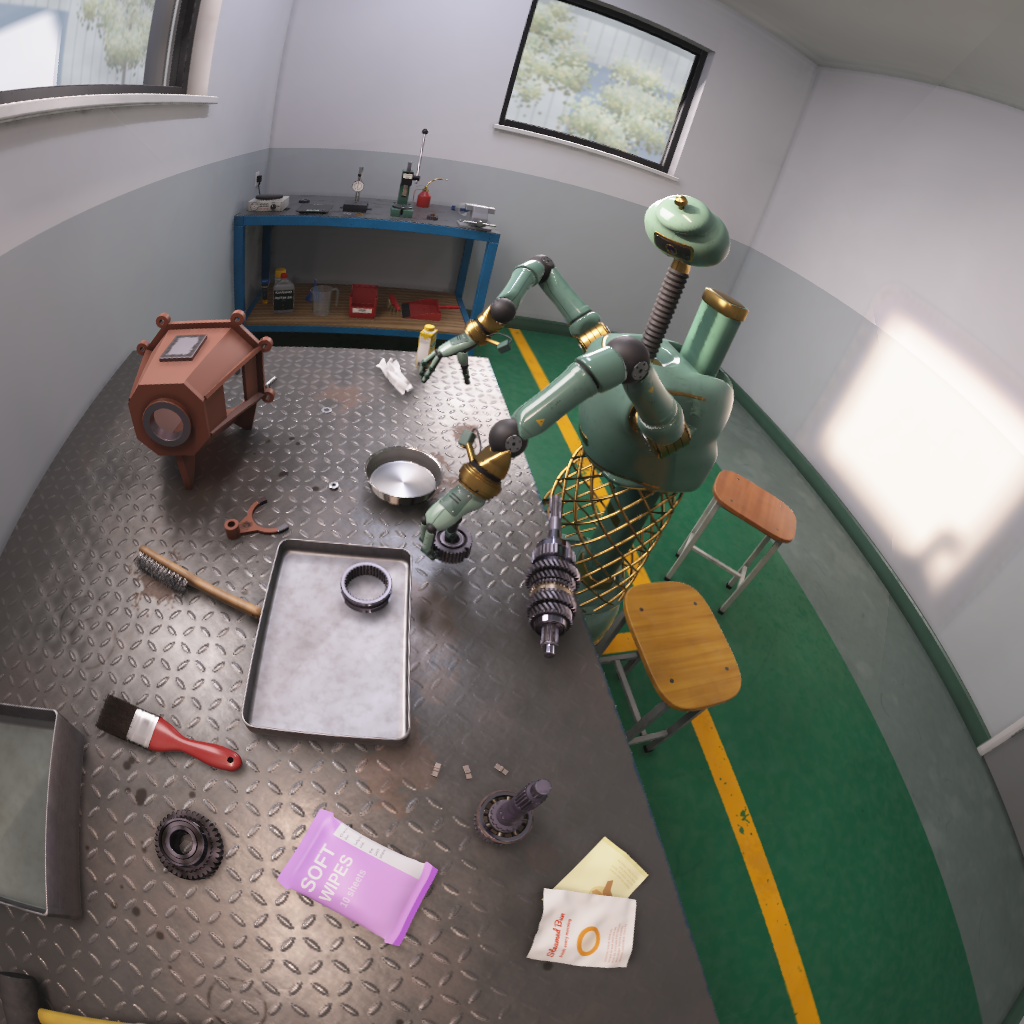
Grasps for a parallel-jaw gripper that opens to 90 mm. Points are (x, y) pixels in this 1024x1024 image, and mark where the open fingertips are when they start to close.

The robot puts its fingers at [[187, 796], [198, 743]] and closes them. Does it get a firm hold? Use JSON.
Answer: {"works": false, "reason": "off_balance"}

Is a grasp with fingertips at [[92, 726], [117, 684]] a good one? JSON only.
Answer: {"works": false, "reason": "slips"}

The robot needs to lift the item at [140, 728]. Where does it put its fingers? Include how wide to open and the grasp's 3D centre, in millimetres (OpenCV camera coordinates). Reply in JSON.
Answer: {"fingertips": [[160, 762], [176, 716]], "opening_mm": 70, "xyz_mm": [-443, 293, 467]}

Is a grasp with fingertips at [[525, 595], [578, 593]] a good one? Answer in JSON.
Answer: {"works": true}

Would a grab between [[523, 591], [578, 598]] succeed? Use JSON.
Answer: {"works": true}

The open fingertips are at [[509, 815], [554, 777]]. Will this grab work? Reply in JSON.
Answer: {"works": true}

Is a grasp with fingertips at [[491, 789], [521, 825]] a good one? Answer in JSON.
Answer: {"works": false, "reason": "misses"}

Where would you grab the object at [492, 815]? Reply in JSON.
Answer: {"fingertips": [[517, 778], [548, 812]]}

